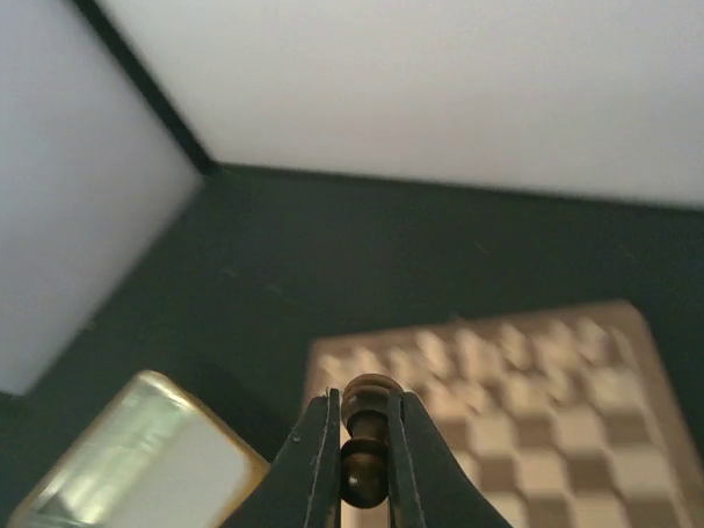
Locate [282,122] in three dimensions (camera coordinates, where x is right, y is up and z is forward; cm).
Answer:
(-10.4, 21.1, 67.3)

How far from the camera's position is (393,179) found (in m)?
0.613

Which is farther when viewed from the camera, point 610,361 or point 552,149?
point 552,149

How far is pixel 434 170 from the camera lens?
1.986 ft

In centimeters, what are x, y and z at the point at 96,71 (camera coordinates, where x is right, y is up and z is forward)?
(-38.4, 29.0, 67.1)

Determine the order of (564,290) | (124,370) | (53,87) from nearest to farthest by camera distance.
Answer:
(564,290) → (124,370) → (53,87)

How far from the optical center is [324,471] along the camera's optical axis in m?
0.063

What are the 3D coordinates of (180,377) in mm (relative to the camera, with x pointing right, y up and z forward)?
(-198, -131, 522)

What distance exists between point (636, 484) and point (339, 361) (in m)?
0.246

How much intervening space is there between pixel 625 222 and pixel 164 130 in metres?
0.707

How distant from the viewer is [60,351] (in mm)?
631

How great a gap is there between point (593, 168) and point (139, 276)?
61.7 centimetres

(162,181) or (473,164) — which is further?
(162,181)

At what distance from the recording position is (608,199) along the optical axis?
50.9 cm

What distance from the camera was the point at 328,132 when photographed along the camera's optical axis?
2.112 ft

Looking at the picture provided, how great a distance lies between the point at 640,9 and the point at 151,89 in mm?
674

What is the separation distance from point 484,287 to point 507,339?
0.081m

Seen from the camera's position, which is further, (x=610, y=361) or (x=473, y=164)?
(x=473, y=164)

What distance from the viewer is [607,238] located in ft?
1.458

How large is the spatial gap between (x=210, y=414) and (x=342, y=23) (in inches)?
16.76

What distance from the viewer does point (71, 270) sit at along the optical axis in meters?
0.691

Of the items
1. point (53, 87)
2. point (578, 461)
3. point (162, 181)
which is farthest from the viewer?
point (162, 181)

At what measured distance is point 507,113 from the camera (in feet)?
1.586
